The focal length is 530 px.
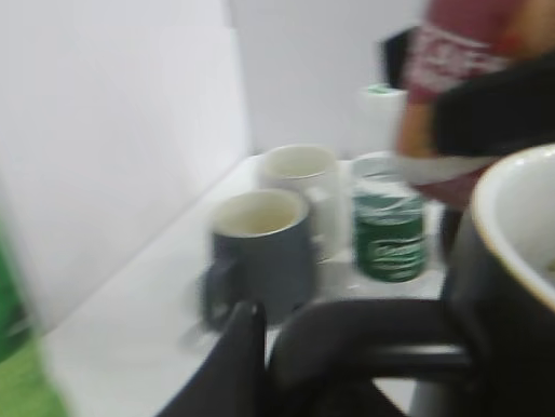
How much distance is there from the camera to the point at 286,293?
1.352ft

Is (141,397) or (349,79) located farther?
(349,79)

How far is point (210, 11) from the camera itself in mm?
653

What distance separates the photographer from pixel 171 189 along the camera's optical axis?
0.602 meters

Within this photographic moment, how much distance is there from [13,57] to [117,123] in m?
0.124

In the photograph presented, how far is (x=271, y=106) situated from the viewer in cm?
74.2

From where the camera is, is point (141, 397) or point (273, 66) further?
point (273, 66)

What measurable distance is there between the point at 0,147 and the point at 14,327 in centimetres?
17.3

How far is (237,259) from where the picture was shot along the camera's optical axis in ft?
1.295

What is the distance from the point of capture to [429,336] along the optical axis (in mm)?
77

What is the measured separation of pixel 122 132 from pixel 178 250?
132 mm

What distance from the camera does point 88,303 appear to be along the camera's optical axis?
0.479 m

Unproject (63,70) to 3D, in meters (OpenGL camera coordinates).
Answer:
(-0.181, 0.116, -0.445)

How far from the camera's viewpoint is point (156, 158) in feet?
1.878

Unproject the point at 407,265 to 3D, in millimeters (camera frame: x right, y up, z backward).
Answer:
(100, -44, -414)

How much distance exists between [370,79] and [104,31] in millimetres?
337

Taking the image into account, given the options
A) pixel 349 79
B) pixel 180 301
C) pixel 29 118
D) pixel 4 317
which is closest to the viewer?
pixel 4 317
